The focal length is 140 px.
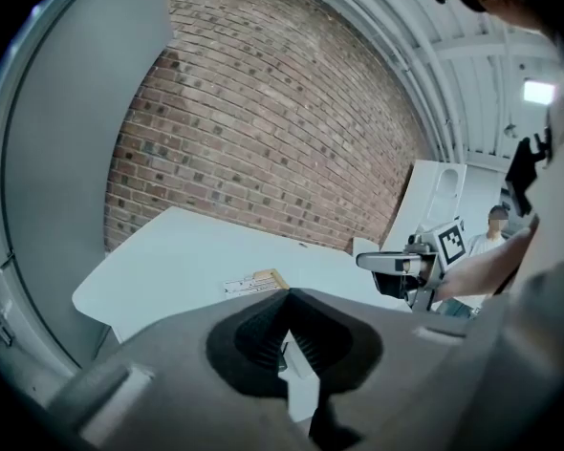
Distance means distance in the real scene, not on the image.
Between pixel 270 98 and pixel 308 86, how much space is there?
257 millimetres

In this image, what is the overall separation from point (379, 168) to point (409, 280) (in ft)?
3.856

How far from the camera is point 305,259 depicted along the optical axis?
68.1cm

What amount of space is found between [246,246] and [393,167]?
4.722 ft

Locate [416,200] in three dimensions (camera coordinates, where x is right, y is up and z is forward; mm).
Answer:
(1319, 241, 1086)

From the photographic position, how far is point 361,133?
2.760ft

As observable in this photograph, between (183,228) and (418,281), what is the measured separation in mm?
667

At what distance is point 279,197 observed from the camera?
0.802 meters

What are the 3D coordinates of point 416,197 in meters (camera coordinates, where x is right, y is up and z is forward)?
(1.329, 0.271, 1.091)

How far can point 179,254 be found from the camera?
1.136 ft

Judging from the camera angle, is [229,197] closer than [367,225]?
Yes

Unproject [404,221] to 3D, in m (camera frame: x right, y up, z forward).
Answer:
(1.214, 0.034, 1.161)

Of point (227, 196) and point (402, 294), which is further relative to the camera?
point (227, 196)

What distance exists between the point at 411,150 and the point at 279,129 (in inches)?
60.33

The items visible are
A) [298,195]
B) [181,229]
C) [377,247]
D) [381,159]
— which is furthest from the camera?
[377,247]

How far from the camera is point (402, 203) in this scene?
47.69 inches

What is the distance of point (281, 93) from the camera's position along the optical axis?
592 mm

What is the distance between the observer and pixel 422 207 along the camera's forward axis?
40.38 inches

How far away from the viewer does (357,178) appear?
96.5 centimetres

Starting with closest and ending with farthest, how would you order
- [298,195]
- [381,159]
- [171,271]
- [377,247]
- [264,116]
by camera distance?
1. [171,271]
2. [264,116]
3. [298,195]
4. [381,159]
5. [377,247]

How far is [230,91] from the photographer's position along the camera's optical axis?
20.32 inches

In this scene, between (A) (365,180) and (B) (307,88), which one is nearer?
(B) (307,88)

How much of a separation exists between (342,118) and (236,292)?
1.074 metres
